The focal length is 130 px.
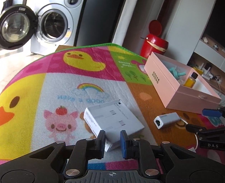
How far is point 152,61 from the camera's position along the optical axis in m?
0.40

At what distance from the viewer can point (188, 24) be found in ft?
4.44

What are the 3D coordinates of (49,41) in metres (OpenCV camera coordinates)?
(-0.682, -0.561, 1.293)

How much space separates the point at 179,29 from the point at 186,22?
149 mm

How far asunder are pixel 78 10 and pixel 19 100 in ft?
3.93

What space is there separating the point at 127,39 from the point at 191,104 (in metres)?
1.29

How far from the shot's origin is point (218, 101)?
310 mm

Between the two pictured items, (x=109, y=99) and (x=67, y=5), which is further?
(x=67, y=5)

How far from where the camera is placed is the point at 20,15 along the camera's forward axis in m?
1.00

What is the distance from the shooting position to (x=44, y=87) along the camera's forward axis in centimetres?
23.5

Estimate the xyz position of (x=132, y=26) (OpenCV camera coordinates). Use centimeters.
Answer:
(21.9, -71.3, 134.5)

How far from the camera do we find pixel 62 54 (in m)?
0.36

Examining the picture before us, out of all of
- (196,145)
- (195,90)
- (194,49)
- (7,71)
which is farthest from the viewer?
(194,49)

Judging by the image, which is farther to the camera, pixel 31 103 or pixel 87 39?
pixel 87 39

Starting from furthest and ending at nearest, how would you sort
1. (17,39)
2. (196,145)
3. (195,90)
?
(17,39)
(195,90)
(196,145)

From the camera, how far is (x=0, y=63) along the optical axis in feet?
3.62

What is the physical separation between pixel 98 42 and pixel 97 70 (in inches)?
40.28

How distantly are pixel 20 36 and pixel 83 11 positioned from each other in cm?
76.1

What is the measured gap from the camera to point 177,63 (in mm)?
444

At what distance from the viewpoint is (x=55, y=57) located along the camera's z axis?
1.129 ft

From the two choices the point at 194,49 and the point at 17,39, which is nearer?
the point at 17,39

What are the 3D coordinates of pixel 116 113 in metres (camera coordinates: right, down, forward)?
(0.006, 0.033, 0.200)

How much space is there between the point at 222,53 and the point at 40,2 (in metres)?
2.58
